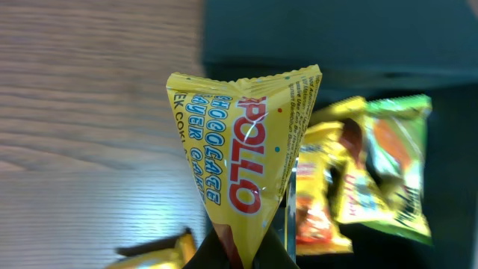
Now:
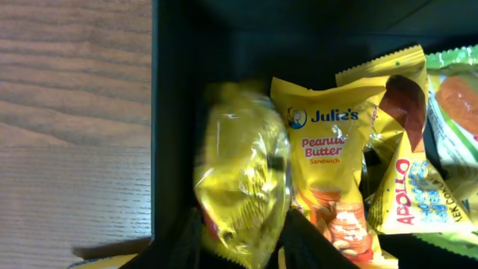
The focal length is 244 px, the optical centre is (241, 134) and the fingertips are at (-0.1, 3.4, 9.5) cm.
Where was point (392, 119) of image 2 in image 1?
[344, 148]
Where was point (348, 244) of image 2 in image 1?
[318, 231]
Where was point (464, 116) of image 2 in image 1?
[388, 145]
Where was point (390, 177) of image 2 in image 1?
[343, 187]
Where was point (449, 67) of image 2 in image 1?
[381, 112]
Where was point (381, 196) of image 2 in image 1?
[338, 199]
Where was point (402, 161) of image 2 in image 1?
[350, 176]
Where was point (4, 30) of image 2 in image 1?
[60, 84]
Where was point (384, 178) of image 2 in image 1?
[339, 188]
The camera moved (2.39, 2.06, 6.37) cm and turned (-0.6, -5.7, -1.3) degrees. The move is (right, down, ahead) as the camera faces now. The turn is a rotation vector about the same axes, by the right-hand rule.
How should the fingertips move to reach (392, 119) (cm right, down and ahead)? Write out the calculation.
In image 1: (344, 148)
Lens distortion: small
Without the rotation = (344, 148) rotated by (0.6, 5.7, 1.3) degrees = (374, 149)
Parallax in y = 149 - 119 = 30 px
Pixels from centre = 149 - 134 = 15 px
Depth = (focal length × move down - pixels from centre × move ahead) / parallax = (244 × 2.06 - 15 × 6.37) / 30 = (502.64 - 95.55) / 30 = 407.09 / 30 = 13.6 cm
Right of the camera = (x - centre x) × depth / focal length = (392 - 241) × 13.6 / 244 = 8.4 cm
Down from the camera = (y - centre y) × depth / focal length = (119 - 134) × 13.6 / 244 = -0.8 cm
Offset = (right, down, depth) - fingertips = (8.4, -0.8, 13.6) - (-0.1, 3.4, 9.5) = (8.5, -4.2, 4.1) cm
Would the fingertips close on that exact spot? no
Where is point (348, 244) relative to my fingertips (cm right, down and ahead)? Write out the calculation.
In image 1: (318, 231)
Lens distortion: small, but the shift is too small to rely on once the turn is undone
Depth ≈ 12.4 cm
Right of the camera = (x - centre x) × depth / focal length = (348 - 241) × 12.4 / 244 = 5.4 cm
Down from the camera = (y - centre y) × depth / focal length = (244 - 134) × 12.4 / 244 = 5.6 cm
Offset = (right, down, depth) - fingertips = (5.4, 5.6, 12.4) - (-0.1, 3.4, 9.5) = (5.5, 2.2, 2.9) cm
Would the fingertips close on that exact spot? no
